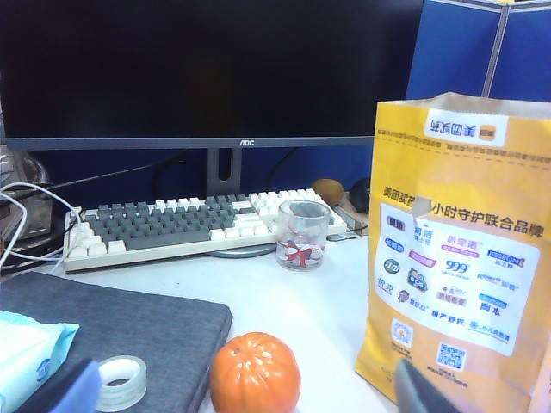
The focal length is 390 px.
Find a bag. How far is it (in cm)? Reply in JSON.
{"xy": [461, 257], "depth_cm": 27.2}
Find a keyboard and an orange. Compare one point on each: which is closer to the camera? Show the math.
Keyboard: pixel (189, 226), depth ≈ 60.7 cm
Orange: pixel (254, 375), depth ≈ 30.5 cm
Compare the depths: 30.5 < 60.7
Closer to the camera: orange
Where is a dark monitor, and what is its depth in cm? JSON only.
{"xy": [199, 74], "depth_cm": 53.7}
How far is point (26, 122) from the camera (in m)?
0.472
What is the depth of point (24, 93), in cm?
46.0
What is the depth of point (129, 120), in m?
0.522
